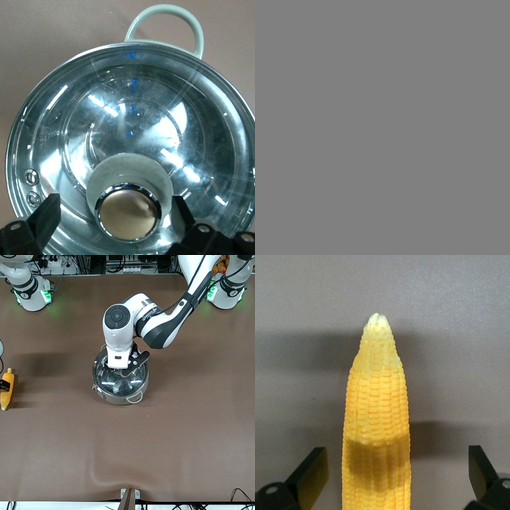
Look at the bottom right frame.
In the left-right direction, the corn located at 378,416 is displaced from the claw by 0.5 in to the left.
